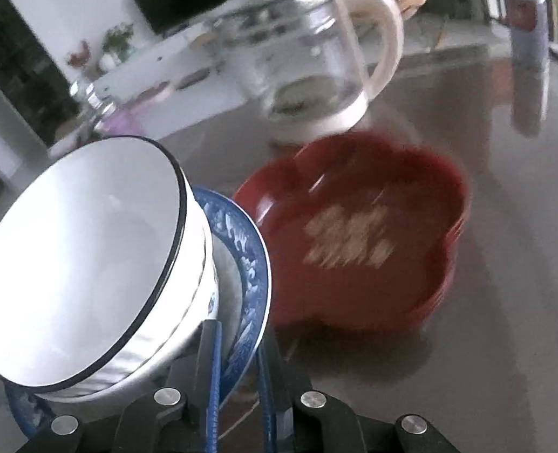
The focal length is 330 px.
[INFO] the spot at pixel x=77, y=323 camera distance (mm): 126
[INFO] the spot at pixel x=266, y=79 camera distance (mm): 339
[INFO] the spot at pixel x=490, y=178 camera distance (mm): 264
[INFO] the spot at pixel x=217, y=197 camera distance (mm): 155
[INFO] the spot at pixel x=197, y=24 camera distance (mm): 2333
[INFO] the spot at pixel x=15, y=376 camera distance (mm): 88
